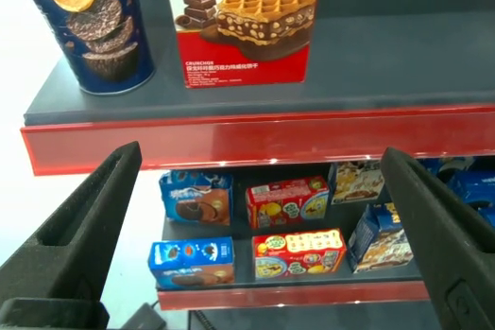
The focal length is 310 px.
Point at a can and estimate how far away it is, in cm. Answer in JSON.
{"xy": [96, 26], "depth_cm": 21.3}
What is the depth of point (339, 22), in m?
0.32
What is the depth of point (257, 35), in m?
0.22
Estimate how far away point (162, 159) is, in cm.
24.9
